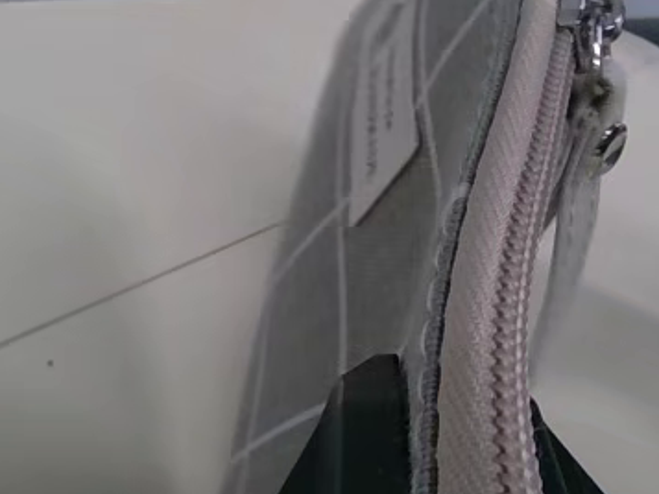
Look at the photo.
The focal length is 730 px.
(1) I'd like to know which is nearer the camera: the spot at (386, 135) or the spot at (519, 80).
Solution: The spot at (519, 80)
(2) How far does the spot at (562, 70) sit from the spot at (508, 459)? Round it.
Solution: About 0.05 m
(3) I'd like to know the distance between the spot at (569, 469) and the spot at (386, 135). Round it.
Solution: About 0.09 m
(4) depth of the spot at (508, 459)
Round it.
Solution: About 0.06 m
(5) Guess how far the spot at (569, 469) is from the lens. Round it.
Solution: About 0.07 m
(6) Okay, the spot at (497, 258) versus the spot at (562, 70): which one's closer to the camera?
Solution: The spot at (497, 258)
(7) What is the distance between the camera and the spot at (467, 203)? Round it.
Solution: About 0.08 m
